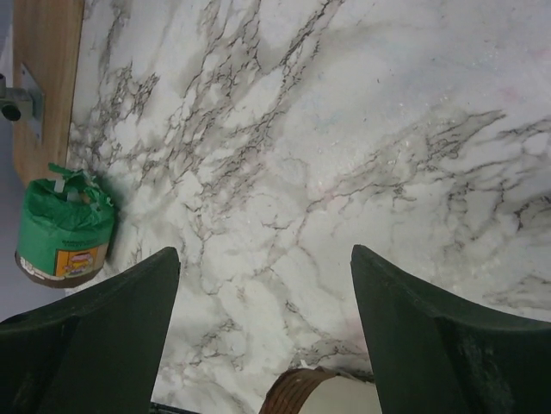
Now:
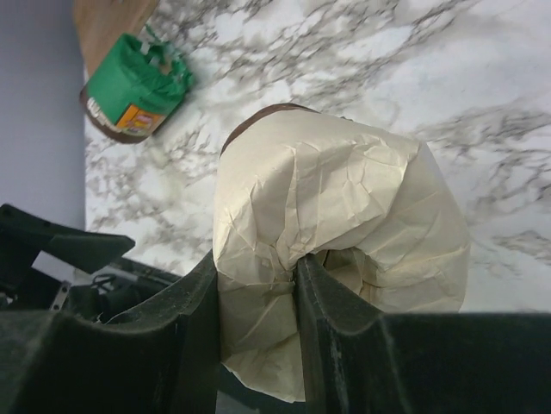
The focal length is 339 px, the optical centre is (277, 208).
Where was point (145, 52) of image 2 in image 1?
[60, 189]
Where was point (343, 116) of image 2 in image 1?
[256, 191]
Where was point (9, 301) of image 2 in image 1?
out of view
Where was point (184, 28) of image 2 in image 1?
[95, 149]
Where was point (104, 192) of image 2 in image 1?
hidden
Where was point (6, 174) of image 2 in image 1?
out of view
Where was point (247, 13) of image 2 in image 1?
[136, 114]
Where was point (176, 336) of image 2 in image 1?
on the gripper
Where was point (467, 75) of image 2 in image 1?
[361, 100]
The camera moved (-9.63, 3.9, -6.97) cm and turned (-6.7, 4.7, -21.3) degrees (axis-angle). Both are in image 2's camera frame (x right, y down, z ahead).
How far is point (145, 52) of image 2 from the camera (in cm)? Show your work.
Match in image 1: (60, 189)
Lens distortion: small
Corrected for the turn = (60, 189) rotated by (6.7, -4.7, 21.3) degrees = (44, 57)
Disparity in x = 44 - 145 = -101 px
Pixels from centre = 44 - 277 = -233 px
Depth = (focal length * move right - pixels from centre * move ahead) / disparity = (339 * (-9.63) - (-233) * (-6.97)) / (-101) = (-3264.57 - 1624.01) / (-101) = -4888.58 / (-101) = 48.4 cm
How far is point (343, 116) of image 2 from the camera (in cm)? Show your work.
Match in image 1: (256, 191)
Lens distortion: small
Corrected for the turn = (256, 191) rotated by (6.7, -4.7, 21.3) degrees = (243, 140)
Disparity in x = 243 - 343 = -100 px
Pixels from centre = 243 - 277 = -34 px
Depth = (focal length * move right - pixels from centre * move ahead) / disparity = (339 * (-9.63) - (-34) * (-6.97)) / (-100) = (-3264.57 - 236.98) / (-100) = -3501.55 / (-100) = 35.0 cm
